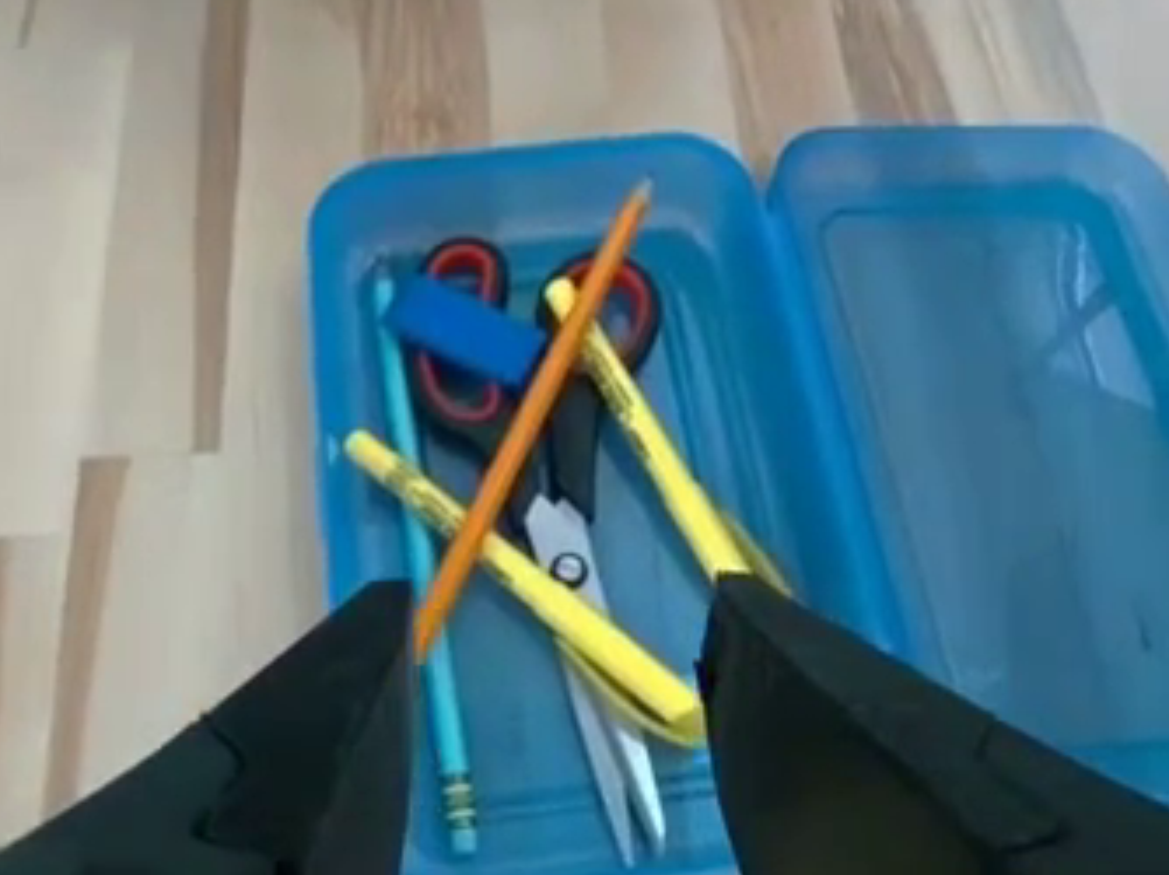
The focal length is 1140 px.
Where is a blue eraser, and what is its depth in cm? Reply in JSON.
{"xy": [446, 320], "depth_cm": 35.4}
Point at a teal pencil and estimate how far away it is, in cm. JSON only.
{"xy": [446, 712], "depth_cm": 31.3}
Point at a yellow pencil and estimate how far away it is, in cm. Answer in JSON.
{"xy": [663, 694], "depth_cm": 30.4}
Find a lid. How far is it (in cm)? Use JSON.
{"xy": [1065, 446], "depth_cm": 35.1}
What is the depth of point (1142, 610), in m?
0.33
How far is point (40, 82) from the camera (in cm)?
42.3
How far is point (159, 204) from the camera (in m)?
0.40
